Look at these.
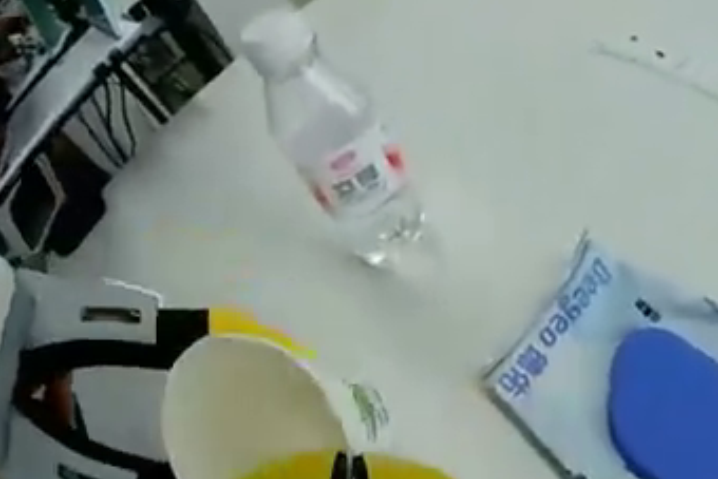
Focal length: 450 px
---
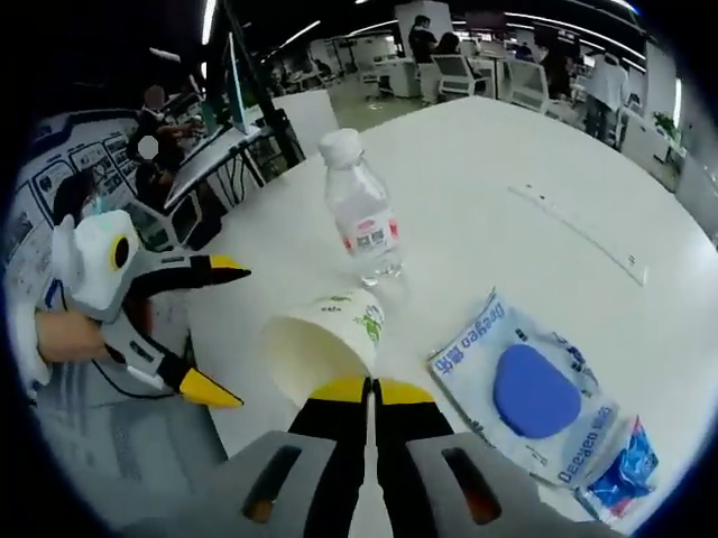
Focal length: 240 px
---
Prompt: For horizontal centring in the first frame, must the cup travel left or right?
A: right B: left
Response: A: right

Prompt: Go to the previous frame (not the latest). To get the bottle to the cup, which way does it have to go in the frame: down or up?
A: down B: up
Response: A: down

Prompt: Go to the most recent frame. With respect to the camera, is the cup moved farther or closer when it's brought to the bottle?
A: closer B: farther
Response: B: farther

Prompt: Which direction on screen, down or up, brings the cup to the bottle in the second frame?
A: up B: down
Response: A: up

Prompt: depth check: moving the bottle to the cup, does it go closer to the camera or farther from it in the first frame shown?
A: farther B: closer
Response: B: closer

